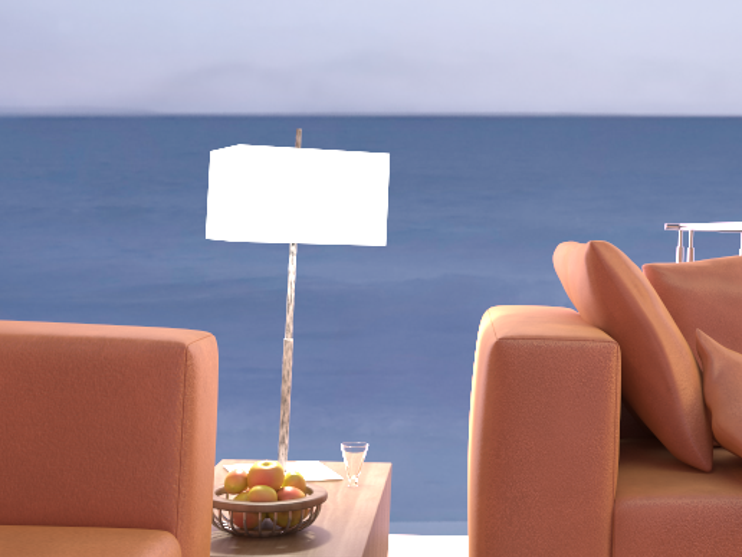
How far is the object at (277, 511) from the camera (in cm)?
240.7
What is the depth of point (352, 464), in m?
2.812
